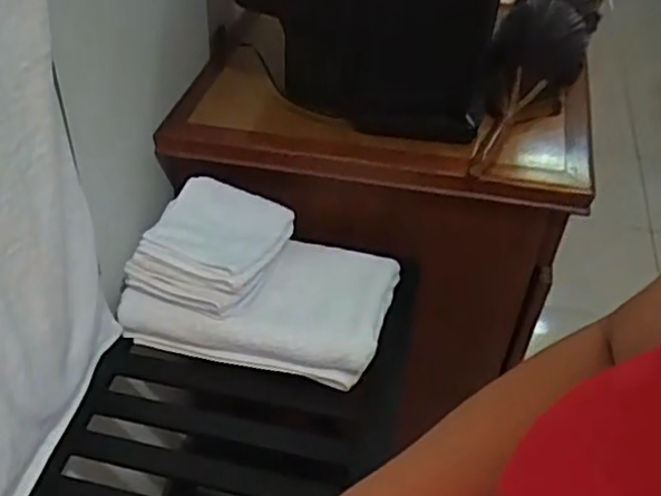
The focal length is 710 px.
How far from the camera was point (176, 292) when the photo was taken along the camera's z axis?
2.916 feet

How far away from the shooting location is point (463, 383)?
3.651 feet

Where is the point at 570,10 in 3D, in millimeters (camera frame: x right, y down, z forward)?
(375, -374, 1223)

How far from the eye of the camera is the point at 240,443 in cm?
82.6

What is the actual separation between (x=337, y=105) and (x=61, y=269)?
50.9 centimetres

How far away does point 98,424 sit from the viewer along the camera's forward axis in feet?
2.709

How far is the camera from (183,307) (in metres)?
0.888

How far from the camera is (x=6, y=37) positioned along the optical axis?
564mm

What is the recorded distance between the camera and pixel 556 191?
0.962 metres

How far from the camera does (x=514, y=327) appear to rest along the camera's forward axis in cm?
111.2

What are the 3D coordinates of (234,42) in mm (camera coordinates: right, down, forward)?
(-165, -338, 1204)

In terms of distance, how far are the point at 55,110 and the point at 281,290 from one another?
1.285ft

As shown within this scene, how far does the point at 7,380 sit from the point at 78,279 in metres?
0.149

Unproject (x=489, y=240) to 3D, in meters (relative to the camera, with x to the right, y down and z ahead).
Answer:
(0.218, -0.007, 1.031)

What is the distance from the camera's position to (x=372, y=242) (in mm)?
999

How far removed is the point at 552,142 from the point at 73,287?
684 millimetres

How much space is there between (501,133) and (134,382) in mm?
606
